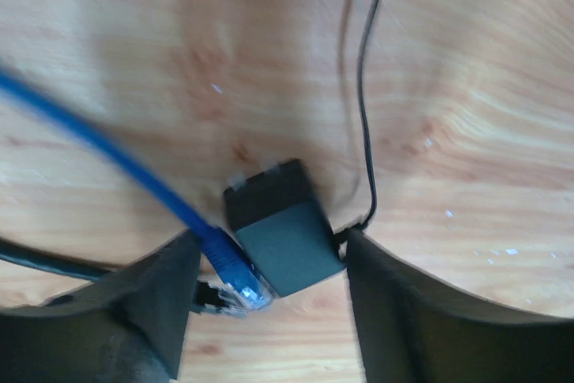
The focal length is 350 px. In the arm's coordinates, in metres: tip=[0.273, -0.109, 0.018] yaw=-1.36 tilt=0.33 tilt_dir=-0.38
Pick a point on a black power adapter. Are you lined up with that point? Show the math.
Black power adapter: pixel (279, 223)
Spot straight below the gripper: (271, 235)
Gap right in the image ~ 0.001 m
Gap up in the image ~ 0.017 m
Image right, in the arm's axes = (cos(yaw), sin(yaw)) = (cos(-1.36), sin(-1.36)) = (0.209, -0.978)
Image up, in the arm's axes = (-sin(yaw), cos(yaw)) = (0.978, 0.209)
Move = gap right * image right + gap up * image up = 0.001 * (0.209, -0.978) + 0.017 * (0.978, 0.209) = (0.017, 0.003) m
Goal = tip + move = (0.273, -0.109) + (0.017, 0.003) = (0.290, -0.106) m
Length of the move = sqrt(0.017**2 + 0.003**2) = 0.017 m
Lined up (within 0.02 m)? 0.017 < 0.02, so yes
